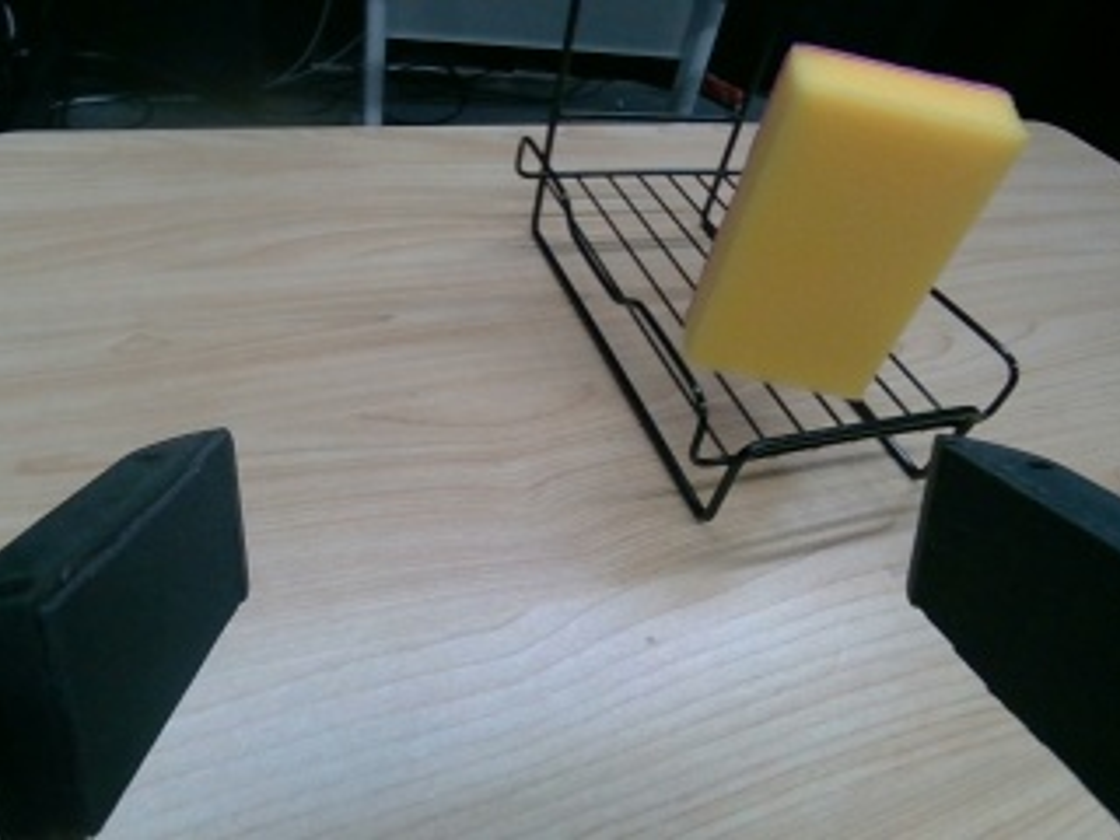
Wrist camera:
I'd like to know the width of the yellow sponge. I need it in m. Answer: 0.070m
Report the depth value at the rack. I need it in m. Answer: 0.429m
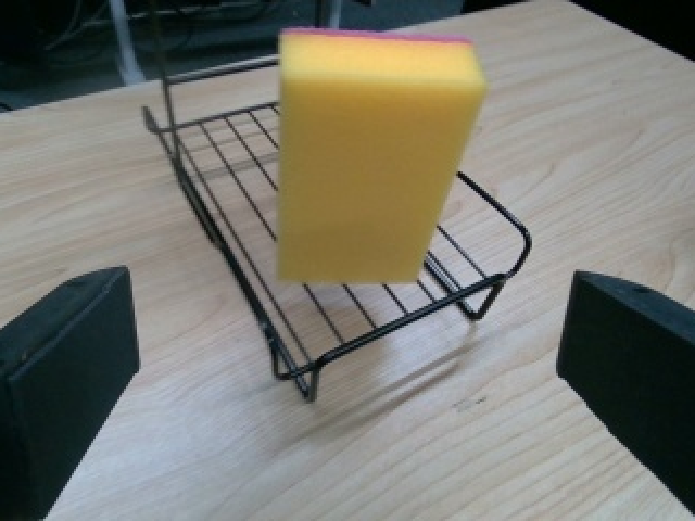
Report the depth value at the rack. I need it in m. Answer: 0.262m
